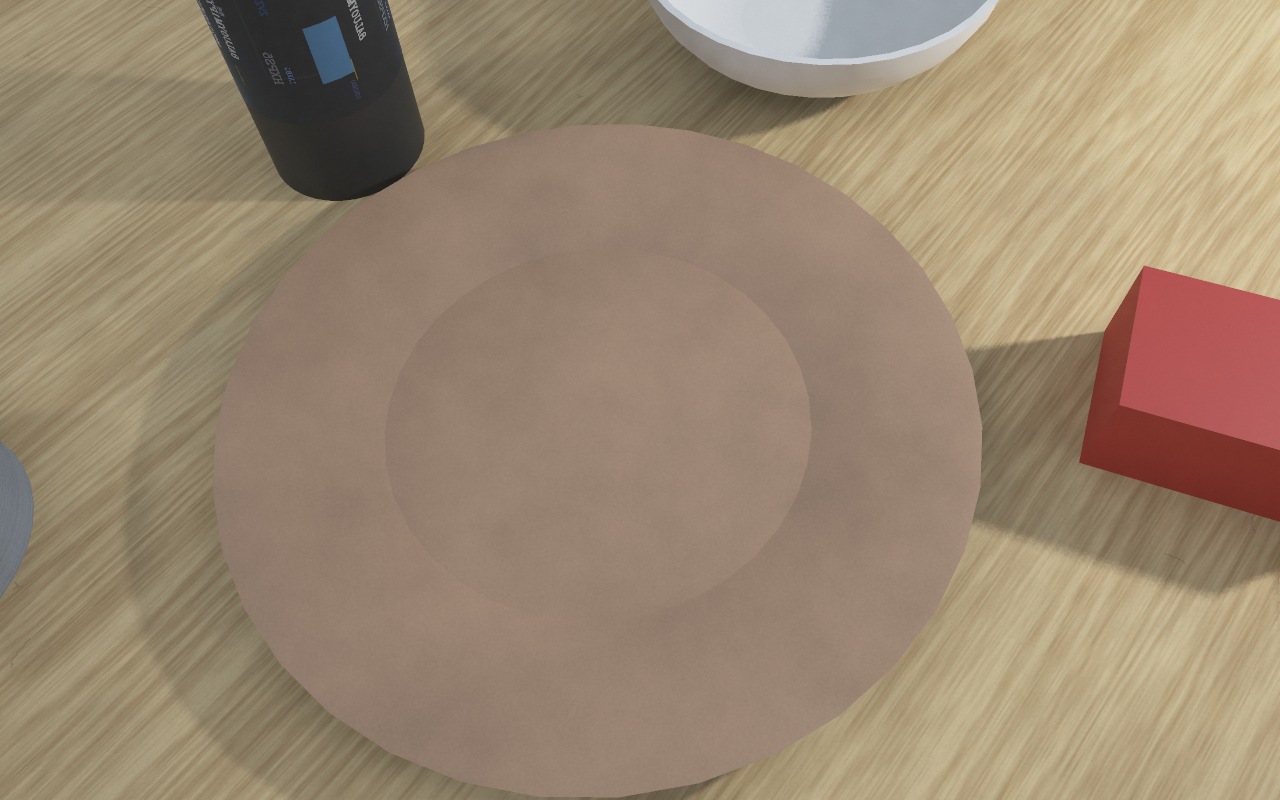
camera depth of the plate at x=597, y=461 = 34.2 cm
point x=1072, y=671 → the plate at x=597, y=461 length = 15.4 cm
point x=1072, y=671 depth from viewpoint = 30.6 cm
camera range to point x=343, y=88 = 36.4 cm
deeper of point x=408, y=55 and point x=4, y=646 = Point x=408, y=55
